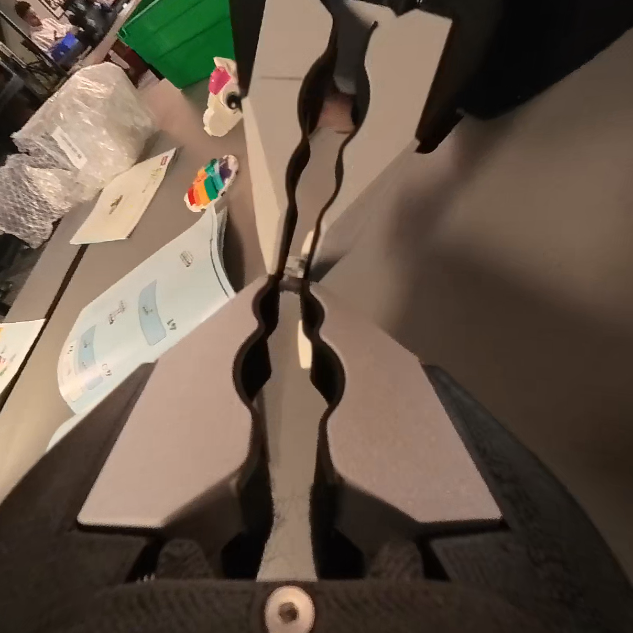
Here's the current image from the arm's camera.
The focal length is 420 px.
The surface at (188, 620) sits 4.8 centimeters from the camera.
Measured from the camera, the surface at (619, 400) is 13.8 centimeters away.
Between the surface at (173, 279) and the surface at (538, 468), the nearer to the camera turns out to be the surface at (538, 468).
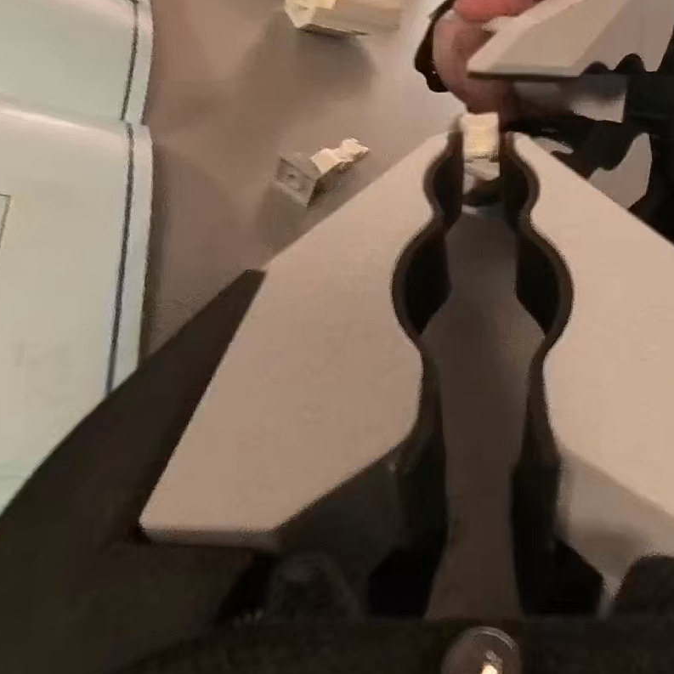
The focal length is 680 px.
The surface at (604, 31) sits 15.3 centimeters from the camera.
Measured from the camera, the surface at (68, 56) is 22.7 centimeters away.
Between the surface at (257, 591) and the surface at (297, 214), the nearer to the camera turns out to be the surface at (257, 591).
